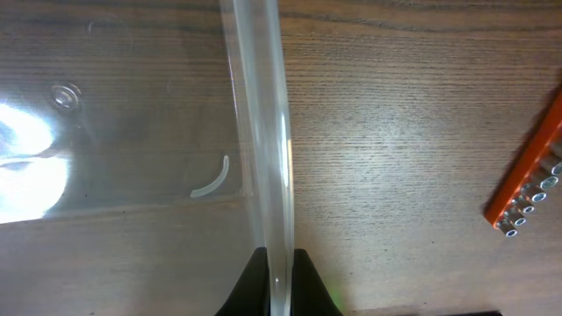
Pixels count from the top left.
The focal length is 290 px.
sideways move needed to align with the orange socket rail near (x=502, y=214)?
It's 0.176 m to the right.
Looking through the gripper camera, what's the vertical distance between the gripper's aim line and the container near (x=145, y=106)?
Nudge it 0.032 m up.
Determine whether the orange strip near (x=547, y=135) is within 0.46 m of the end-effector fingertips. (Y/N)
Y.
